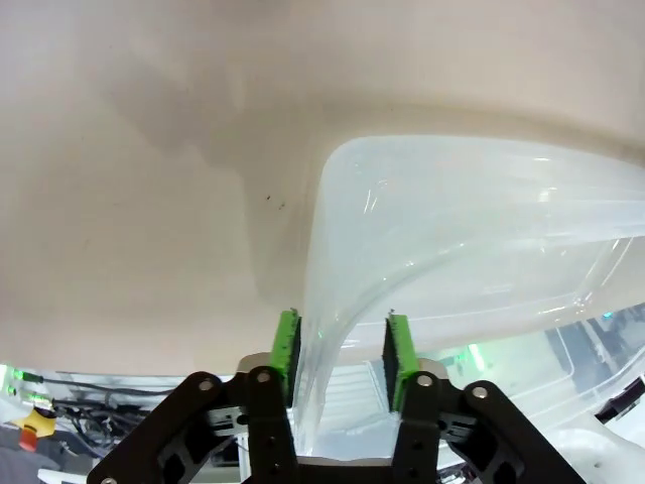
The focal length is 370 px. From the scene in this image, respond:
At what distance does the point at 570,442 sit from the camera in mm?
331

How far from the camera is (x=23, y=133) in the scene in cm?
12.3

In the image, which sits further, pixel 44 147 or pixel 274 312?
pixel 274 312

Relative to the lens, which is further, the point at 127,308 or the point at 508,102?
the point at 127,308

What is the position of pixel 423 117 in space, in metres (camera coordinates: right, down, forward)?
(0.048, -0.061, 0.161)

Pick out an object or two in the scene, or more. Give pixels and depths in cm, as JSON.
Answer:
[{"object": "basket", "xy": [455, 201], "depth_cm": 19.4}]

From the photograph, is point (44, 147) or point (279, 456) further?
point (44, 147)

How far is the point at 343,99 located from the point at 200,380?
0.409 feet

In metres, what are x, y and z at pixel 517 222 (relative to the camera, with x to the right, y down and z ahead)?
(0.126, -0.016, 0.213)

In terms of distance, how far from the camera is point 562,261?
254 mm

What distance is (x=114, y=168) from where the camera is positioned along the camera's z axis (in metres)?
0.148

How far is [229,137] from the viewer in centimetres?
15.1

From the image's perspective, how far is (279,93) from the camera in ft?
0.469

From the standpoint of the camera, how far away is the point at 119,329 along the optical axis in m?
0.213

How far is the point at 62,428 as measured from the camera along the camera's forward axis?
542 millimetres

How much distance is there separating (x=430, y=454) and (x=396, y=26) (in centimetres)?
15.4

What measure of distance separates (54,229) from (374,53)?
18.1 cm

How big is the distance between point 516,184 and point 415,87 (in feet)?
0.304
